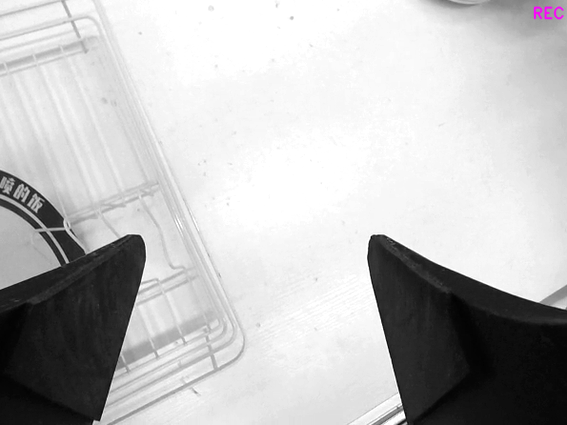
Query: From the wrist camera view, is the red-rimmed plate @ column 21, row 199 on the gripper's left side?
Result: yes
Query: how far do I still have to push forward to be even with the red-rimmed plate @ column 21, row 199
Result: ~13.3 cm
